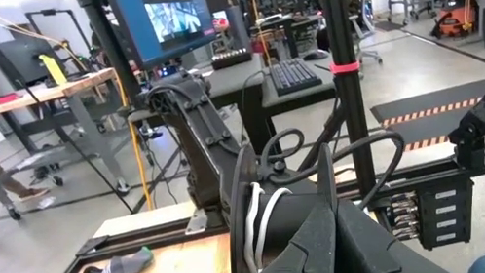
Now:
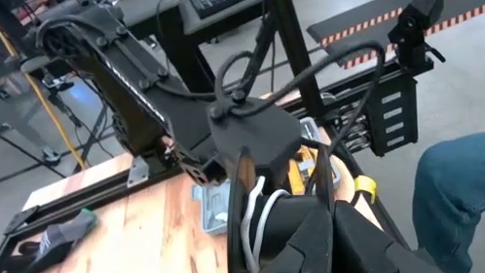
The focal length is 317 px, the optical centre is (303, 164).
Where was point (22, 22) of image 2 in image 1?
[140, 82]
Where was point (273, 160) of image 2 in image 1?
hidden
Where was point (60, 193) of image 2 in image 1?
[128, 228]
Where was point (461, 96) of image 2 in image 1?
out of view
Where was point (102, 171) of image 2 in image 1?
[167, 214]
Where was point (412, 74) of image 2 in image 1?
[469, 175]
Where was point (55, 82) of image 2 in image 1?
[149, 131]
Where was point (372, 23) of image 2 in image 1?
[435, 112]
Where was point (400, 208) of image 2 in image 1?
out of view
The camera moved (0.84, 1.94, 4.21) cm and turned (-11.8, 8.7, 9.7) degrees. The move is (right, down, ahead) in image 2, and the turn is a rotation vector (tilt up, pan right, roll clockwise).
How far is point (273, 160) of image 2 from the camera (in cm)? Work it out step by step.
In image 1: hidden, so can't triangulate
Estimated depth ≈ 23.8 cm
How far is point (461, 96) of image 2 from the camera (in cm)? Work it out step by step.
In image 1: out of view, so can't triangulate
Estimated depth ≈ 174.3 cm
